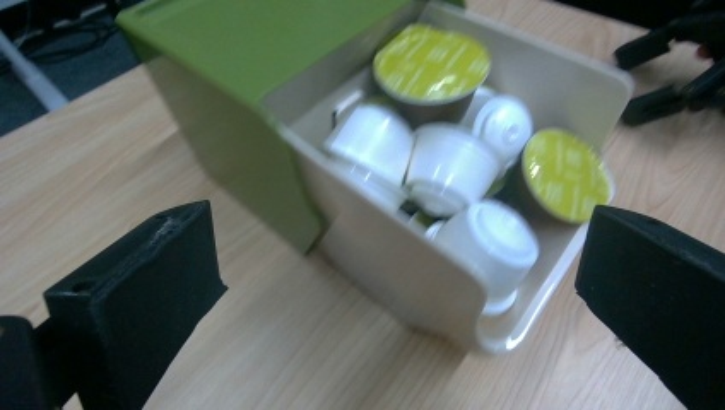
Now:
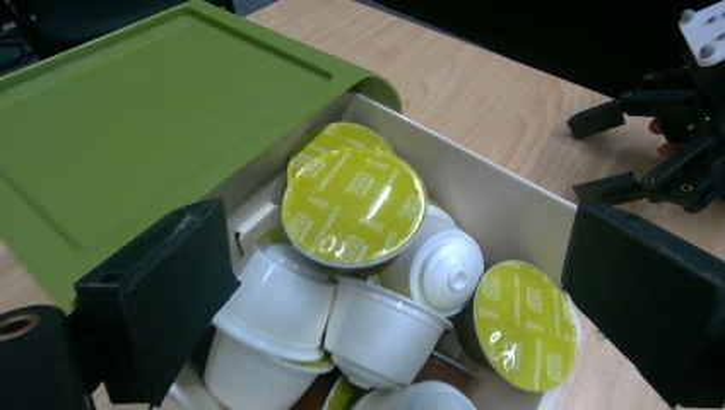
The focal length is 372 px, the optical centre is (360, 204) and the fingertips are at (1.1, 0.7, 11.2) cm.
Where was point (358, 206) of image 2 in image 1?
[437, 66]
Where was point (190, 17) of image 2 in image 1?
out of view
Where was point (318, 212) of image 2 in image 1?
[407, 71]
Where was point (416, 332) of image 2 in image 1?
[477, 160]
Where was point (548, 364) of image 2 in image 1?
[583, 203]
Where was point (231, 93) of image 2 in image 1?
out of view
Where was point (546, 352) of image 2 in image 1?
[582, 195]
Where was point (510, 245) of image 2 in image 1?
[555, 117]
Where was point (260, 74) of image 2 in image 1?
out of view
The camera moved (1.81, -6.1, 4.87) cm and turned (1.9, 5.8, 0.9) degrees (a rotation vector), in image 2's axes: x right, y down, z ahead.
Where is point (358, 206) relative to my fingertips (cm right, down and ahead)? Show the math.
Match in image 1: (437, 66)
Lens distortion: small
Corrected for the turn = (437, 66) rotated by (-1.9, -5.8, -0.9) degrees = (396, 81)
Shift in y = 81 - 206 = -125 px
Pixels from centre = 81 - 204 = -123 px
Depth = (focal length × move down - pixels from centre × move ahead) / shift = (372 × (-6.1) - (-123) × 4.87) / (-125) = (-2269.2 - (-599.01)) / (-125) = -1670.19 / (-125) = 13.4 cm
Right of the camera = (x - centre x) × depth / focal length = (358 - 360) × 13.4 / 372 = -0.1 cm
Down from the camera = (y - centre y) × depth / focal length = (206 - 204) × 13.4 / 372 = 0.1 cm
From the fingertips = (right, down, depth) - fingertips = (-0.1, 0.1, 13.4) - (1.1, 0.7, 11.2) = (-1.2, -0.6, 2.2) cm
Between the fingers? no
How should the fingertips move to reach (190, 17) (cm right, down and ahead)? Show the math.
Match in image 1: out of view, so can't triangulate
Depth ≈ 19.8 cm
Right of the camera ≈ -9.2 cm
Down from the camera ≈ -10.1 cm
From the fingertips = (right, down, depth) - fingertips = (-9.2, -10.1, 19.8) - (1.1, 0.7, 11.2) = (-10.3, -10.8, 8.6) cm
Between the fingers? no
